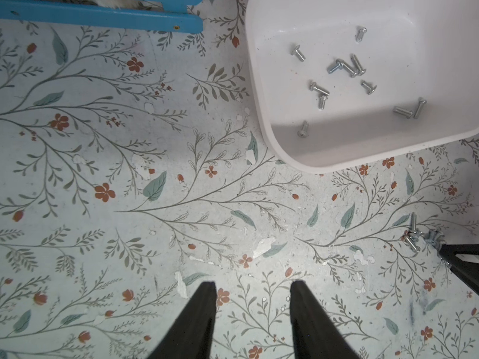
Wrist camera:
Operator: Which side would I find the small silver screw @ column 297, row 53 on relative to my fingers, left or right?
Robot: Right
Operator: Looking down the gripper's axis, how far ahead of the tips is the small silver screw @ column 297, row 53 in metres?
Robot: 0.200 meters
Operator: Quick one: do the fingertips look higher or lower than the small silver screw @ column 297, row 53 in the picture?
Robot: Lower
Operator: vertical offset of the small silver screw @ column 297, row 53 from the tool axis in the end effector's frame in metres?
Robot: Up 0.104 meters
